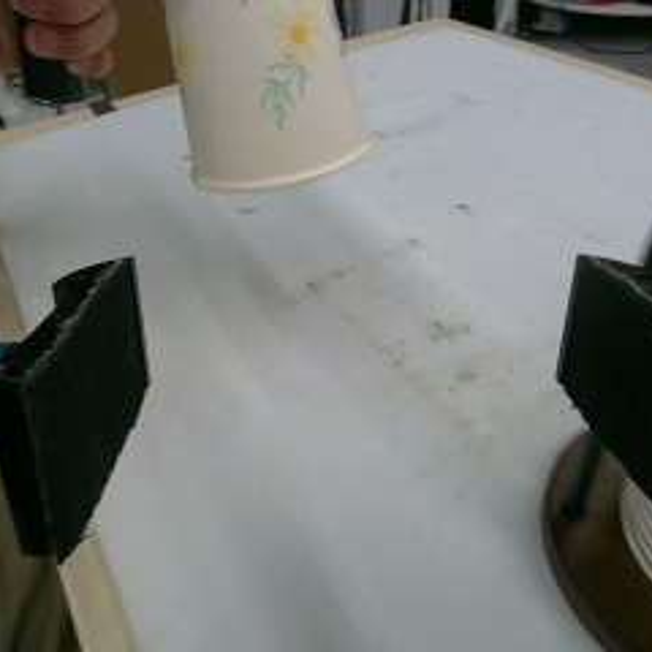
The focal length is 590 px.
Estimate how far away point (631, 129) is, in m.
0.435
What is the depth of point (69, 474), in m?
0.078
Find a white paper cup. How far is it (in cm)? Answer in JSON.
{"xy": [275, 131], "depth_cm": 19.6}
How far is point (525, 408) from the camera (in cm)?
24.6
